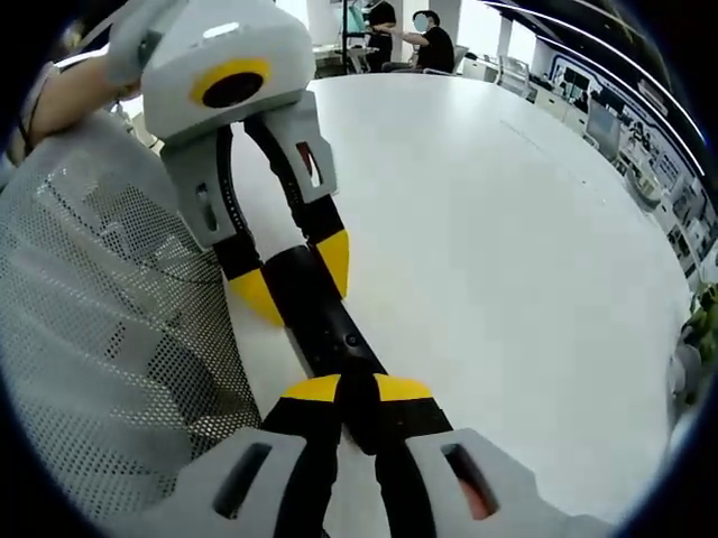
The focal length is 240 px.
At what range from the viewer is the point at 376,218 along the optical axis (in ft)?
0.71

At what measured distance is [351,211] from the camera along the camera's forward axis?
0.22 meters

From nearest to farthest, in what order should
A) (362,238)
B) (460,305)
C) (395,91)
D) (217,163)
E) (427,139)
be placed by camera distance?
1. (217,163)
2. (460,305)
3. (362,238)
4. (427,139)
5. (395,91)

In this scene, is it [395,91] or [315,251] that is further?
[395,91]

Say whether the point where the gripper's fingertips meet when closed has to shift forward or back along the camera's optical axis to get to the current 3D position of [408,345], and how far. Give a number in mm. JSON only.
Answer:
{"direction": "forward", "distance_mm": 24}

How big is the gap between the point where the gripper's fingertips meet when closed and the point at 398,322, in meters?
0.04

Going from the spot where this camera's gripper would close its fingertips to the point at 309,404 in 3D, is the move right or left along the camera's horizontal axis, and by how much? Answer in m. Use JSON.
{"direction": "left", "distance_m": 0.029}

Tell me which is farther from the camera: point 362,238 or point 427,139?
point 427,139

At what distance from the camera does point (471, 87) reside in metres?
0.57

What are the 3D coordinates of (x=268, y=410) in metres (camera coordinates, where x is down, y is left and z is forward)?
(0.090, 0.056, 0.123)

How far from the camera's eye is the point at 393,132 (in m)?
0.31

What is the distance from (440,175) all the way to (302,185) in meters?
0.19

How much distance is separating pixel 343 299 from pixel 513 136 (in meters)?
0.47

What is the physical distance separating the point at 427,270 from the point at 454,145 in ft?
0.78

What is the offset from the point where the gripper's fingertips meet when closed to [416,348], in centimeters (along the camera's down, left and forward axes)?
(-0.2, -3.0, 2.3)

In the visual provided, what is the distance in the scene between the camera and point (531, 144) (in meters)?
0.33

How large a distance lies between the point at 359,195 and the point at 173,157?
178 mm

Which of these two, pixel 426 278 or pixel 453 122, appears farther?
pixel 453 122

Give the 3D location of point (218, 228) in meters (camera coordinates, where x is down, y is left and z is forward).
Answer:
(-0.023, 0.077, 0.114)

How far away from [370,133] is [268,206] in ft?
0.64

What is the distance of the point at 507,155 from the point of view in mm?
294

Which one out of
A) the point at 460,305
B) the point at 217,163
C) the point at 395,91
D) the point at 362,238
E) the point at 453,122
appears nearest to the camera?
the point at 217,163

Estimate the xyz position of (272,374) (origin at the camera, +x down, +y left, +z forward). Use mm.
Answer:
(69, 55, 137)

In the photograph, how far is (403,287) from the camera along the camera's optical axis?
0.578 ft

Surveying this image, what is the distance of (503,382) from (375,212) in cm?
18.3

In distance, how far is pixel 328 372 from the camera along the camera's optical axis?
132mm

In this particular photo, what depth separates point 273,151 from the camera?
0.12 meters
